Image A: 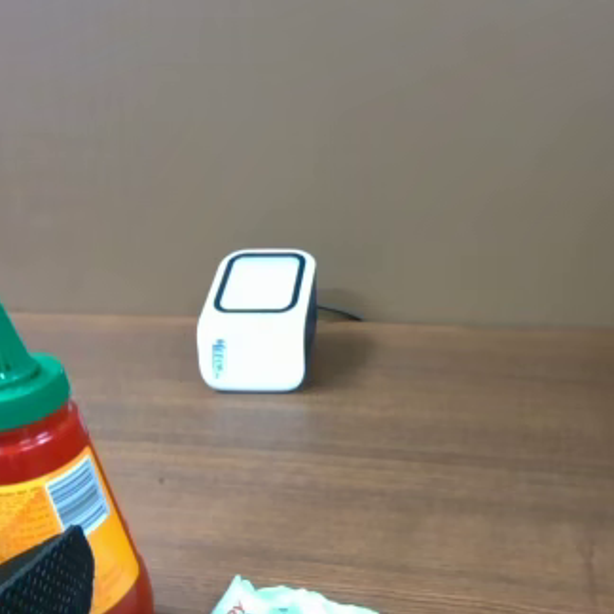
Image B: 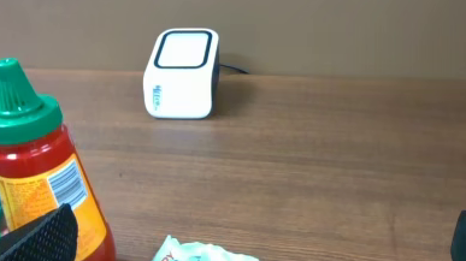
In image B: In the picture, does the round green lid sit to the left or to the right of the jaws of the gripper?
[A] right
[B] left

B

